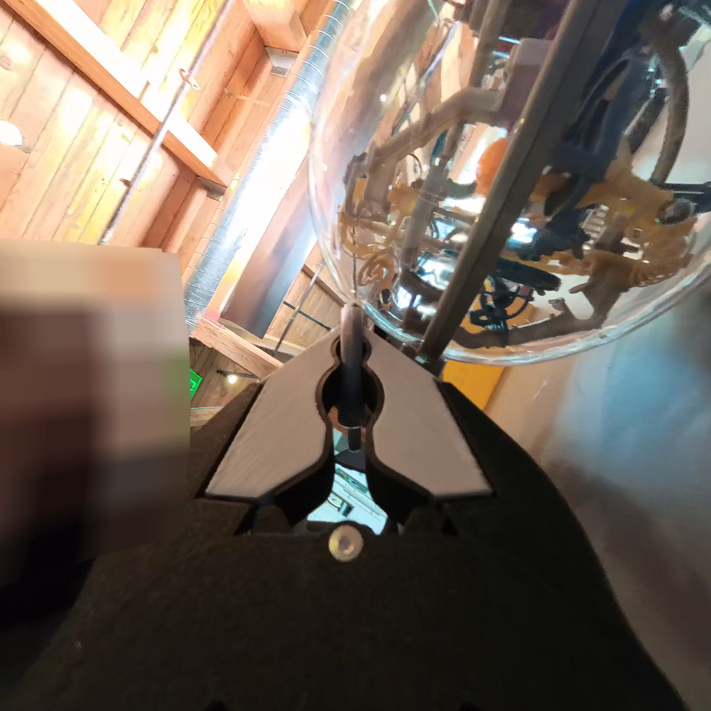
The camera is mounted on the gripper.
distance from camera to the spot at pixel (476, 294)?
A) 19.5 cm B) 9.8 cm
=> B) 9.8 cm
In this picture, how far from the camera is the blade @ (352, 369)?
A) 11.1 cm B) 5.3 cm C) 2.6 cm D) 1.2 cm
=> A) 11.1 cm
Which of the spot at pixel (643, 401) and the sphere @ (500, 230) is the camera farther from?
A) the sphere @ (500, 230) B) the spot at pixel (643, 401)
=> B) the spot at pixel (643, 401)
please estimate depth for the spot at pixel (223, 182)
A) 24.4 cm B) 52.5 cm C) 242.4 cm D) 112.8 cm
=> C) 242.4 cm
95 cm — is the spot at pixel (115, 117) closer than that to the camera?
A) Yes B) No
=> B) No
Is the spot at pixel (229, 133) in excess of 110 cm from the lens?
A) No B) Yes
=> B) Yes
